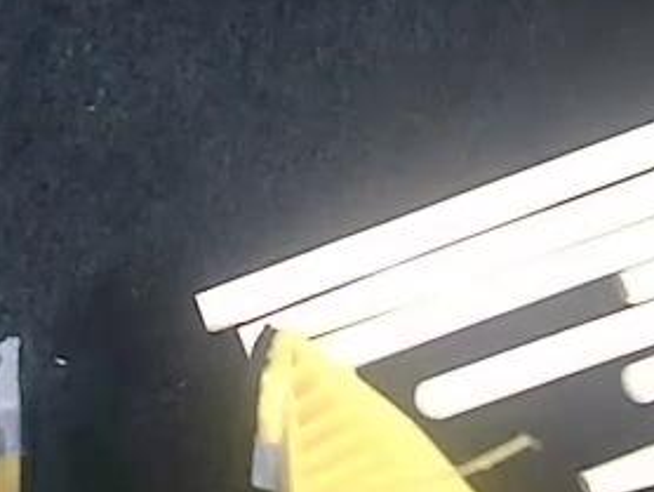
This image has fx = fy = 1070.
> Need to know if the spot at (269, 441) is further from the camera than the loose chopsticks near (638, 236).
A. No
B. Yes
A
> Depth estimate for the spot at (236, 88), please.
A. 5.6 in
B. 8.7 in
A
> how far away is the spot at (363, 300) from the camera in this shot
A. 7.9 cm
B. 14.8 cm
B
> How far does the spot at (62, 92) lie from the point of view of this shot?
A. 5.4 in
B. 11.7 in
A
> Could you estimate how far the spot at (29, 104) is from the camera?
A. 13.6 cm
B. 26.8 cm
A
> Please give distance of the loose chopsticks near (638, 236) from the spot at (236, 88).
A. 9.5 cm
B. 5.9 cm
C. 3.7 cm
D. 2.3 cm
B
